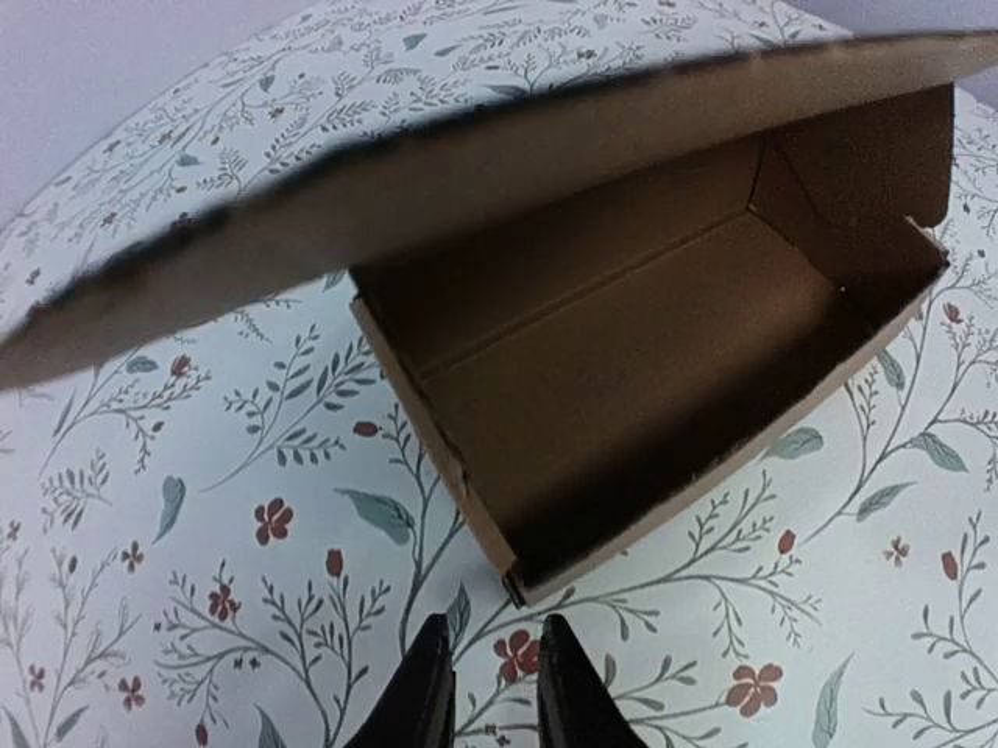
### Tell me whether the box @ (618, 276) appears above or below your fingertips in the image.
above

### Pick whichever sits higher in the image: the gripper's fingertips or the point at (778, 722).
the gripper's fingertips

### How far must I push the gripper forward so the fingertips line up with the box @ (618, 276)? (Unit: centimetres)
13.4

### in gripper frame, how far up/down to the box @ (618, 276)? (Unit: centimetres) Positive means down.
-3.4

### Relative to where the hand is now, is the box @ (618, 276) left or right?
right

